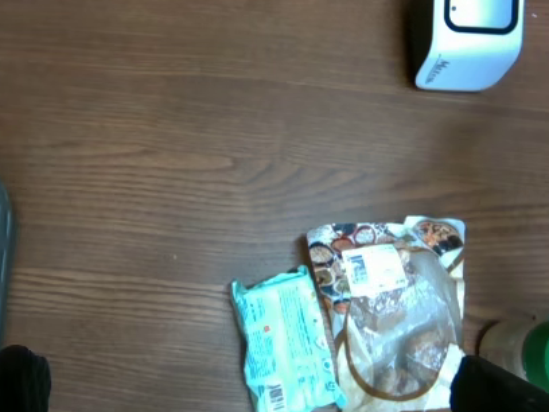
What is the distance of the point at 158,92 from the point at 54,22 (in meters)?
0.13

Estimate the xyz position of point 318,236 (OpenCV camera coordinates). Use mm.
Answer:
(37, 26, 384)

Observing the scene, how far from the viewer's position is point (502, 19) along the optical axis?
0.43 meters

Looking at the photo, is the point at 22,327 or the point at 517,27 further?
the point at 517,27

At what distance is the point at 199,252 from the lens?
0.40 meters

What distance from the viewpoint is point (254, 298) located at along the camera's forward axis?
360 millimetres

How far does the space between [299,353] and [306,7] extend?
36.2 cm

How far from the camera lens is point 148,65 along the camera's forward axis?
441 mm

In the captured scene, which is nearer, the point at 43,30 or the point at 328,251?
the point at 328,251

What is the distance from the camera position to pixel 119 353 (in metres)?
0.36

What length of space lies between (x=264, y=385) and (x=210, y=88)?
0.29 metres

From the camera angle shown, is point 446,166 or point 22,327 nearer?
point 22,327

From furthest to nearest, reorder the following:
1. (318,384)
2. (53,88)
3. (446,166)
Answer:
(446,166) > (53,88) > (318,384)

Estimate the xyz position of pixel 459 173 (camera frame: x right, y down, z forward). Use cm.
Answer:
(18.6, -3.3, 45.5)

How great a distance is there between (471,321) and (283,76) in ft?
0.99

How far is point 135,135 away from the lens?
41.8 centimetres

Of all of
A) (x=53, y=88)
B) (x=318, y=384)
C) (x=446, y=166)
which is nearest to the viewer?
(x=318, y=384)

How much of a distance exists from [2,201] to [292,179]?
0.827ft

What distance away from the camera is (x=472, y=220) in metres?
0.44

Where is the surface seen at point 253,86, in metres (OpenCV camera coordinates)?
(-0.022, -0.122, 0.451)

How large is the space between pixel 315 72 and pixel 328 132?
0.07 m

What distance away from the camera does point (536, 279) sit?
435 millimetres

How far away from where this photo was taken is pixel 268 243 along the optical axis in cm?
40.7
